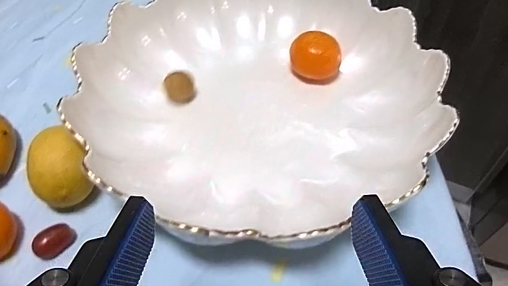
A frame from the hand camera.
(1) Hey, the place where the white scalloped bowl at [272, 156] is: how would the small orange mandarin at [314, 52] have to move to get there, in the camera's left/right, up/down and forward/back?
Solution: Left by 0.037 m, down by 0.082 m, back by 0.037 m
(2) Estimate the width of the small orange mandarin: is it above 0.058 m?
Solution: No
